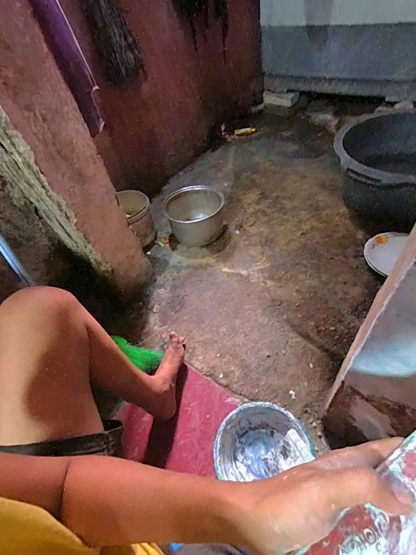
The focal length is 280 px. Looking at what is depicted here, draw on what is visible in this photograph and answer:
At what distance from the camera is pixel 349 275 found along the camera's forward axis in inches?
37.64

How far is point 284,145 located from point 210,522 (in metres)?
1.596

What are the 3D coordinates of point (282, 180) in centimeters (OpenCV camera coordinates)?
(36.3, -46.8, 134.2)

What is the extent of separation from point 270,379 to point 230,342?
15.2 cm

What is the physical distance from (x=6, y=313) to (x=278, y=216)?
1050mm

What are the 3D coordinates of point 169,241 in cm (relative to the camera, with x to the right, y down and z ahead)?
(-16.6, -15.6, 121.6)

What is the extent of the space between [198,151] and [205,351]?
1.190m

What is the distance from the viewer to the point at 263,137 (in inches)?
59.81

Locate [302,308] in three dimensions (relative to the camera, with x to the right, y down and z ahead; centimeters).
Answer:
(30.5, 9.9, 88.9)

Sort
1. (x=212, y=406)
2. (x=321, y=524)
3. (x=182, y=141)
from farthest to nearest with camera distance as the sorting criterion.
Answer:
(x=182, y=141), (x=212, y=406), (x=321, y=524)

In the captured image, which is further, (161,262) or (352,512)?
(161,262)

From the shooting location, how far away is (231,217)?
4.095 feet

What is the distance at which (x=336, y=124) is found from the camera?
144.2cm

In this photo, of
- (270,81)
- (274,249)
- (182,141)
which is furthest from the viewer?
(270,81)

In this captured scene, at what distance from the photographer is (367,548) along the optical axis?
16.6 cm

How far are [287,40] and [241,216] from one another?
775 mm

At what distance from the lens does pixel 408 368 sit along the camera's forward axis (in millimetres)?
286

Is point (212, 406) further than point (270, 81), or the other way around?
point (270, 81)

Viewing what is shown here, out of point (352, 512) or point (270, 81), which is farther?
point (270, 81)

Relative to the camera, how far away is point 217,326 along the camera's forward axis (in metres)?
0.851

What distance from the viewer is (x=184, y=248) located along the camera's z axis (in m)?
1.119

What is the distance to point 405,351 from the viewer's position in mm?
273

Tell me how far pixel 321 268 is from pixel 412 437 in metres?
0.872
